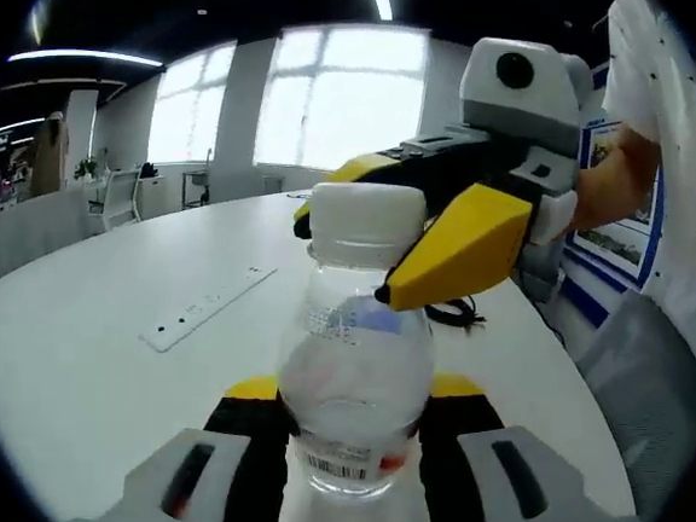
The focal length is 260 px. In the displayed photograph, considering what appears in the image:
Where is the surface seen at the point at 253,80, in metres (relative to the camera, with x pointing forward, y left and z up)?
(2.326, 1.153, 2.164)

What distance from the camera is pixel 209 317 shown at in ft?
1.000

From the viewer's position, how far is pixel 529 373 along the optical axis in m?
0.263

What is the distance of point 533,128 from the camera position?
94mm

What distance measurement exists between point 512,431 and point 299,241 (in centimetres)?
65.5

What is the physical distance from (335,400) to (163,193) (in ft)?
11.583

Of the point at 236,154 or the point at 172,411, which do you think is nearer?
the point at 172,411

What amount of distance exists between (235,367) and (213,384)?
3.4cm

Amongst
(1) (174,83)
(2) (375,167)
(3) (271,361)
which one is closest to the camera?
(2) (375,167)

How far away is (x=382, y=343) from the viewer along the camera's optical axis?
0.069 metres

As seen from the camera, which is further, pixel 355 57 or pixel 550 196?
pixel 355 57

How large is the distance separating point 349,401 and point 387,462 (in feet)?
0.135

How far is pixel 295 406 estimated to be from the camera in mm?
78

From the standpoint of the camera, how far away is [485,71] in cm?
9.6

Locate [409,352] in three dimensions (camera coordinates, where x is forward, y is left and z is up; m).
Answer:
(0.071, -0.018, -0.027)

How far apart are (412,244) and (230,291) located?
37.6cm

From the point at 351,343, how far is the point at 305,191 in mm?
1872

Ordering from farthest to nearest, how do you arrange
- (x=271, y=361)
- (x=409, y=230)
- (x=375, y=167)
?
(x=271, y=361) > (x=375, y=167) > (x=409, y=230)

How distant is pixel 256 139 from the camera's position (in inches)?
100.30

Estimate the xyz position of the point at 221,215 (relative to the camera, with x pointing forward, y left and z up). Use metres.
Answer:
(0.849, 0.468, 0.168)

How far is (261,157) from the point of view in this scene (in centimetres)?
265.8

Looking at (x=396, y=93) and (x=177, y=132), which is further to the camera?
(x=177, y=132)

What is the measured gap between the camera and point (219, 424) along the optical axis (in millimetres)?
65
